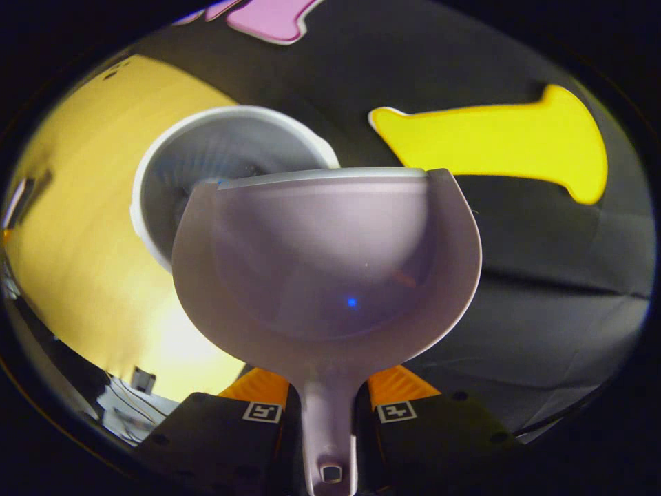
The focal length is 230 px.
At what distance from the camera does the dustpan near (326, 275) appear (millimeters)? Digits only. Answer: 157
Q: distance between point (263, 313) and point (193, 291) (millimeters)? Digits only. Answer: 53
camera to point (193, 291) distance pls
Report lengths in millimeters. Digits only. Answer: 120
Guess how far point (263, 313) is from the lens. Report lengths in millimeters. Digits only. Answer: 146
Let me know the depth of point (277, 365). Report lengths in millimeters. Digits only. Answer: 103
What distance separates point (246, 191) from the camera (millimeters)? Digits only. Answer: 156
